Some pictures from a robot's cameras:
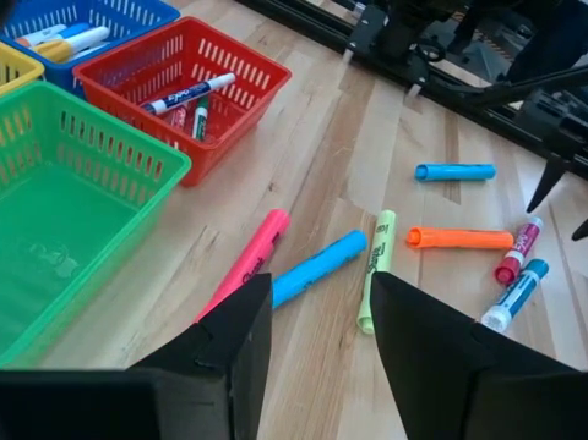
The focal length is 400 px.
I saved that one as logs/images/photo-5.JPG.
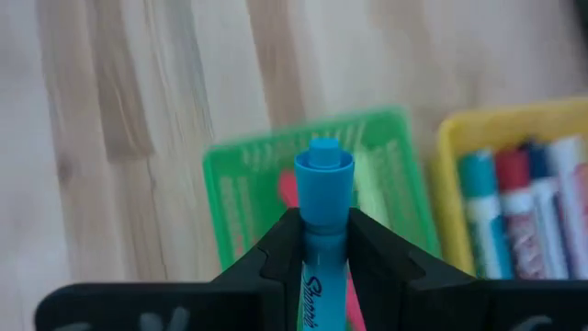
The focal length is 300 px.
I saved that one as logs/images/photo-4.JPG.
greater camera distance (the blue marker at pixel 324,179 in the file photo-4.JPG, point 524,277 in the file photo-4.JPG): point 524,277 in the file photo-4.JPG
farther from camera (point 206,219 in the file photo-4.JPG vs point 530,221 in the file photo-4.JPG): point 206,219 in the file photo-4.JPG
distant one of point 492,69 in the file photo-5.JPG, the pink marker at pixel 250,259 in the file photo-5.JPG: point 492,69 in the file photo-5.JPG
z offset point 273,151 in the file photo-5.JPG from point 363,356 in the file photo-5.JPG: 107mm
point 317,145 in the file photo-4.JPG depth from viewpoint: 85mm
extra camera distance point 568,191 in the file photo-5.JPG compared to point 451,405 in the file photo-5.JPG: 482mm
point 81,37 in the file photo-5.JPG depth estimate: 333mm
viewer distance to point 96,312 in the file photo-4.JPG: 37mm
